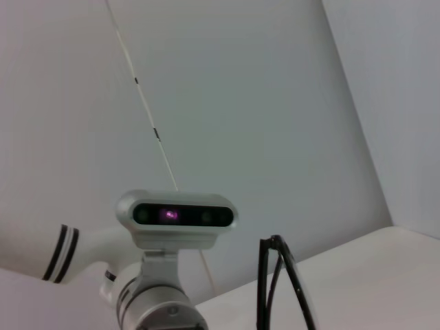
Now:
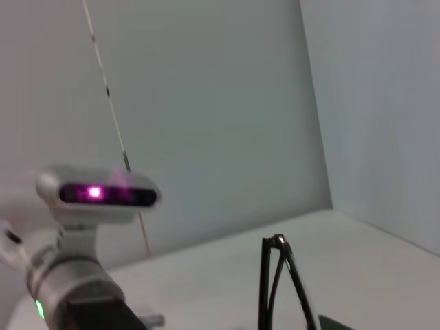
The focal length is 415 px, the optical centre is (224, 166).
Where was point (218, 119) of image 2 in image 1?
[268, 148]
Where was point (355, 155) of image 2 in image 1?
[411, 168]
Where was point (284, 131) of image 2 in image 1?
[334, 152]
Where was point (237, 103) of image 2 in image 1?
[284, 130]
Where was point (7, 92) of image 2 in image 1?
[73, 148]
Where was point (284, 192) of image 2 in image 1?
[343, 213]
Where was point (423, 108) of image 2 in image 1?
out of view
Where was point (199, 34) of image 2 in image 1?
[240, 71]
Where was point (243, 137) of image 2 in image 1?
[294, 163]
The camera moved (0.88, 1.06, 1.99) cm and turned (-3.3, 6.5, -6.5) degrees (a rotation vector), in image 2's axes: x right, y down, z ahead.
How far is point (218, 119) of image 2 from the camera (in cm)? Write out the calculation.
Same point in image 1: (268, 148)
Lens distortion: small
With the camera's turn undone = (268, 148) rotated by (3.3, -6.5, 6.5) degrees = (224, 127)
Shift in y = 127 − 119 = 8 px, too small to triangulate
Depth by eye ≈ 71.6 cm
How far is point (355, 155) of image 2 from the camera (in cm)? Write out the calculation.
Same point in image 1: (411, 168)
Lens distortion: small
With the camera's turn undone = (411, 168) rotated by (3.3, -6.5, 6.5) degrees = (357, 162)
Shift in y = 162 − 155 = 7 px, too small to triangulate
Depth by eye ≈ 68.0 cm
